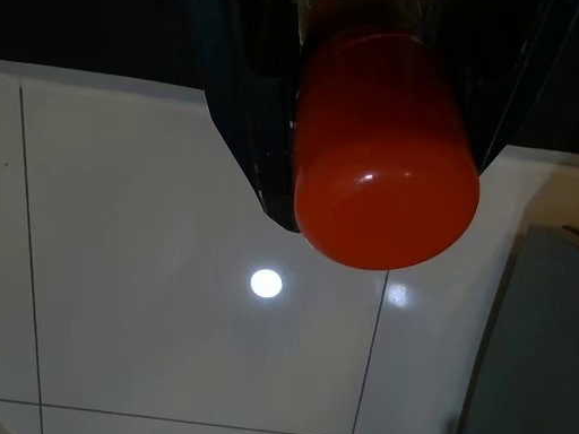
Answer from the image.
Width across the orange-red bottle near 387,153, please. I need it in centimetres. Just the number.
2.6
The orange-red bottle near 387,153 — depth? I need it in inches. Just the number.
2.4
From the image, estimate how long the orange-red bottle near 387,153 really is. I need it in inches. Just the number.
1.5
